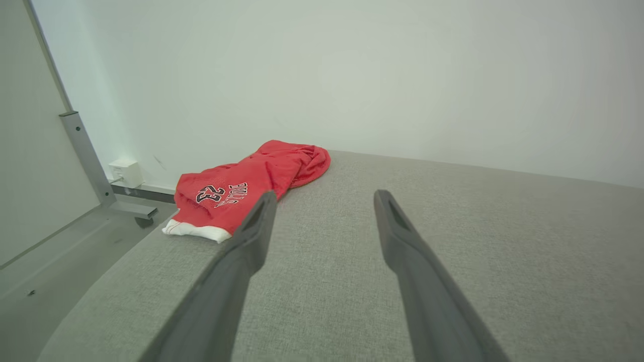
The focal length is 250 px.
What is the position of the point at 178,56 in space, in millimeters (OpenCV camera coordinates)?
(-402, -377, 656)

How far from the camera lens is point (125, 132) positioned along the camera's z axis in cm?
80.8

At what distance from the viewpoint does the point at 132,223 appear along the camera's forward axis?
808 millimetres

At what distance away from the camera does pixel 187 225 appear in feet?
0.923

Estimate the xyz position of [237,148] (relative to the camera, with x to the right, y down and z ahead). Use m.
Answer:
(-0.262, -0.135, 0.746)

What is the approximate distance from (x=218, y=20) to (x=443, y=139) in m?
0.647

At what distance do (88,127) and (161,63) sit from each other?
343 millimetres

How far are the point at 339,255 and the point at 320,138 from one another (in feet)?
1.565

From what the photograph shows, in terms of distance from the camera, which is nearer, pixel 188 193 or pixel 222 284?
pixel 222 284

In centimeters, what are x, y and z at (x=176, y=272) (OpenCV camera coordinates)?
(-14.9, 8.3, 24.4)

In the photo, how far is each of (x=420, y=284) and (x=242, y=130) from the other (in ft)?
2.395

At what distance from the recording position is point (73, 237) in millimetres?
711

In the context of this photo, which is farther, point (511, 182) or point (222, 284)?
point (511, 182)

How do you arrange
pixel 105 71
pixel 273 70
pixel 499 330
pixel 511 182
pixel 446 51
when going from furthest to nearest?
pixel 105 71
pixel 273 70
pixel 446 51
pixel 511 182
pixel 499 330

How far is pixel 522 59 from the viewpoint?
0.506 metres

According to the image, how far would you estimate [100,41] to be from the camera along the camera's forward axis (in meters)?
0.680

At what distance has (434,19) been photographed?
20.09 inches

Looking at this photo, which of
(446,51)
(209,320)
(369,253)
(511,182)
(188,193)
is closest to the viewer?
(209,320)

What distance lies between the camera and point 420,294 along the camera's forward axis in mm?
67

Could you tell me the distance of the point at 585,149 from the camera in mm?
556

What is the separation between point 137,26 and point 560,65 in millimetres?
1055

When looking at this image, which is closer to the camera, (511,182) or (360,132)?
(511,182)

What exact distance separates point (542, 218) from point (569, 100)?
425 mm
